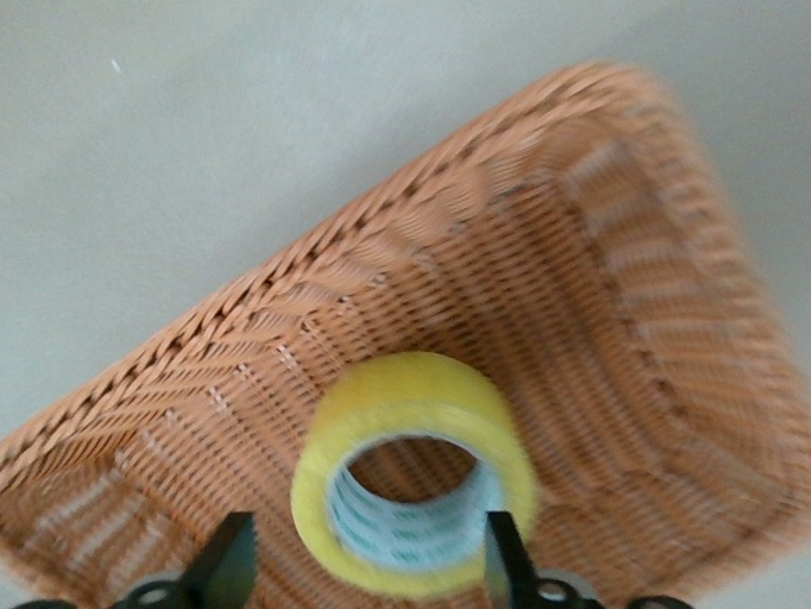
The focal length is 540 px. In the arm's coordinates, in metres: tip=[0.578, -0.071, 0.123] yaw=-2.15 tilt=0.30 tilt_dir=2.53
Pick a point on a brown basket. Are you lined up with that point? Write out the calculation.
Brown basket: pixel (556, 250)
Spot straight below the gripper: (378, 433)
Gap right in the image ≈ 0.083 m
Gap up in the image ≈ 0.056 m
Image right, in the arm's axes = (cos(yaw), sin(yaw)) = (cos(-2.15), sin(-2.15)) = (-0.547, -0.837)
Image up, in the arm's axes = (-sin(yaw), cos(yaw)) = (0.837, -0.547)
Move = gap right × image right + gap up × image up = 0.083 × (-0.547, -0.837) + 0.056 × (0.837, -0.547) = (0.001, -0.100) m
Goal = tip + move = (0.578, -0.071) + (0.001, -0.100) = (0.579, -0.171) m
Length of the move = √(0.001² + (-0.100)²) = 0.100 m
Lined up (within 0.02 m)? 0.100 ≥ 0.02, so no
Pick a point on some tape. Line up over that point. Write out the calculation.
Tape: pixel (406, 551)
Spot straight below the gripper: (378, 433)
Gap right in the image ≈ 0.009 m
Gap up in the image ≈ -0.080 m
Image right, in the arm's axes = (cos(yaw), sin(yaw)) = (cos(-2.15), sin(-2.15)) = (-0.547, -0.837)
Image up, in the arm's axes = (-sin(yaw), cos(yaw)) = (0.837, -0.547)
Move = gap right × image right + gap up × image up = 0.009 × (-0.547, -0.837) + (-0.080) × (0.837, -0.547) = (-0.072, 0.036) m
Goal = tip + move = (0.578, -0.071) + (-0.072, 0.036) = (0.506, -0.035) m
Length of the move = √((-0.072)² + 0.036²) = 0.080 m
Lined up to begin with (within 0.02 m)? 0.080 ≥ 0.02, so no
